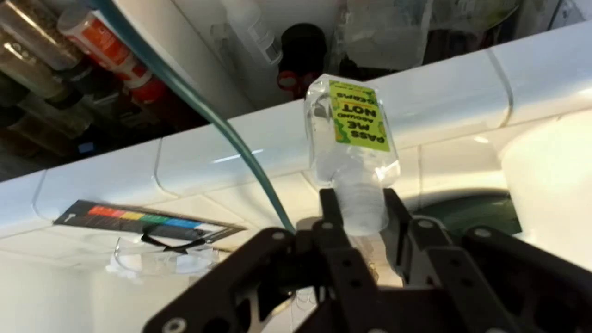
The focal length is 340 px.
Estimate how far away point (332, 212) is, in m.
0.142
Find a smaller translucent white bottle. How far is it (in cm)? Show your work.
Location: (354, 158)
Opposite edges: (311, 165), (392, 141)
Size in the image = sqrt((392 - 311)^2 + (165 - 141)^2) = 84 px
Physical size: about 4.5 cm
Depth = focal length * physical size / size in the image = 340 * 4.5 / 84 = 18.2 cm
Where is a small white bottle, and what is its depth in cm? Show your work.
Location: (253, 33)
Opposite edges: (238, 38), (265, 23)
Size in the image = sqrt((265 - 238)^2 + (38 - 23)^2) = 31 px
Physical size: about 3.4 cm
Depth = focal length * physical size / size in the image = 340 * 3.4 / 31 = 37.3 cm
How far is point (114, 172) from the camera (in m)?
0.345
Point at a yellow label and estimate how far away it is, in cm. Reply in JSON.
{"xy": [358, 120], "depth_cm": 18.6}
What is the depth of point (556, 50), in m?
0.260
